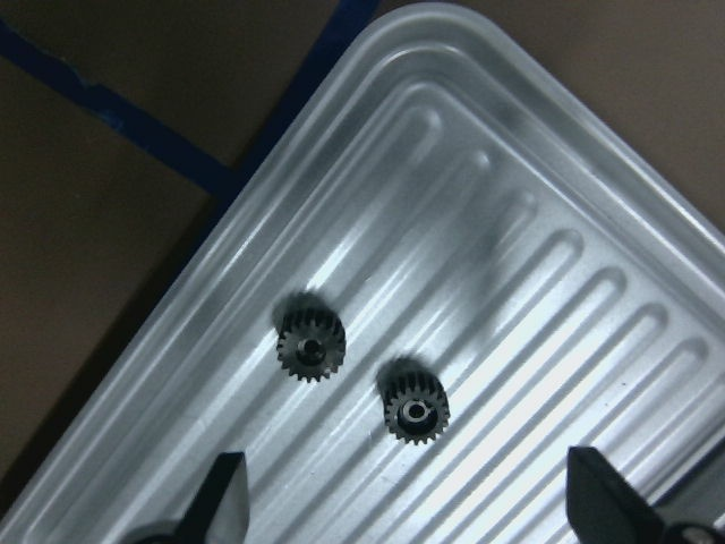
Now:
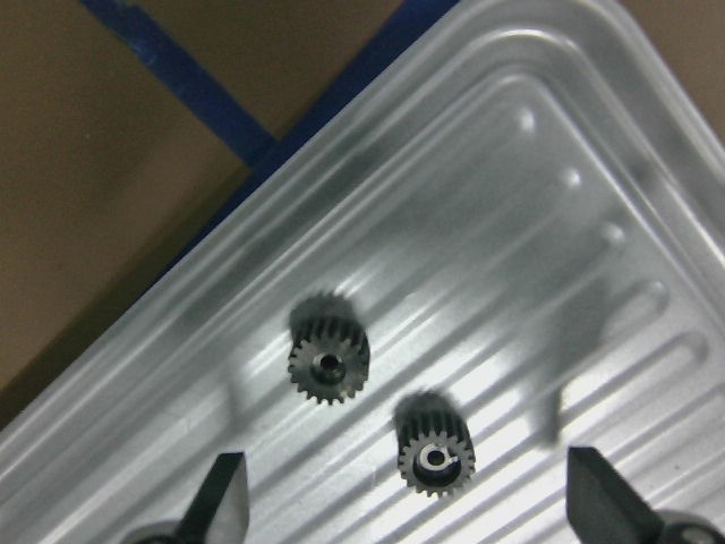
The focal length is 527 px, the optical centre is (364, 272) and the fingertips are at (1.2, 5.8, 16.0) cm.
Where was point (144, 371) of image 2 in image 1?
[159, 384]
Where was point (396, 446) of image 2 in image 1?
[382, 408]
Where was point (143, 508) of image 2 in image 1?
[179, 503]
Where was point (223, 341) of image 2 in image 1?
[221, 346]
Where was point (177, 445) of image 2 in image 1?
[198, 443]
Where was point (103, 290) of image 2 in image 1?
[113, 322]
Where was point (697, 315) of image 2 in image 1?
[610, 252]
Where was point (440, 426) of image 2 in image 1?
[414, 383]
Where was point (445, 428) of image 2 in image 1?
[418, 384]
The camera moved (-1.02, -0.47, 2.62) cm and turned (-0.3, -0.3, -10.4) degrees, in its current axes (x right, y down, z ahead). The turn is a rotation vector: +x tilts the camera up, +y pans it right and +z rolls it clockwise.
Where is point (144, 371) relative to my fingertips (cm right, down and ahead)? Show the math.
Match in image 1: (159, 384)
Lens distortion: small
Corrected for the turn = (159, 384) rotated by (0.3, 0.3, 10.4) degrees = (146, 342)
Shift in y = 342 - 371 = -29 px
Pixels from centre = 342 - 272 = 70 px
Depth = (focal length * move down - pixels from centre * move ahead) / shift = (527 * (-0.47) - 70 * 2.62) / (-29) = (-247.69 - 183.4) / (-29) = -431.09 / (-29) = 14.9 cm
Right of the camera = (x - centre x) * depth / focal length = (144 - 364) * 14.9 / 527 = -6.2 cm
Down from the camera = (y - centre y) * depth / focal length = (371 - 272) * 14.9 / 527 = 2.8 cm
From the fingertips = (right, down, depth) - fingertips = (-6.2, 2.8, 14.9) - (1.2, 5.8, 16.0) = (-7.4, -3.0, -1.1) cm
Would the fingertips close on that exact spot? no
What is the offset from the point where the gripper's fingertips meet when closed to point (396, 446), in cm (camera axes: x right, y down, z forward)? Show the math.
Match in image 1: (382, 408)
Lens distortion: small
Corrected for the turn = (382, 408) rotated by (0.3, 0.3, 10.4) degrees = (360, 406)
Shift in y = 406 - 446 = -40 px
Pixels from centre = 406 - 272 = 134 px
Depth = (focal length * move down - pixels from centre * move ahead) / shift = (527 * (-0.47) - 134 * 2.62) / (-40) = (-247.69 - 351.08) / (-40) = -598.77 / (-40) = 15.0 cm
Right of the camera = (x - centre x) * depth / focal length = (396 - 364) * 15.0 / 527 = 0.9 cm
Down from the camera = (y - centre y) * depth / focal length = (446 - 272) * 15.0 / 527 = 5.0 cm
From the fingertips = (right, down, depth) - fingertips = (0.9, 5.0, 15.0) - (1.2, 5.8, 16.0) = (-0.3, -0.8, -1.0) cm
Would the fingertips close on that exact spot? yes
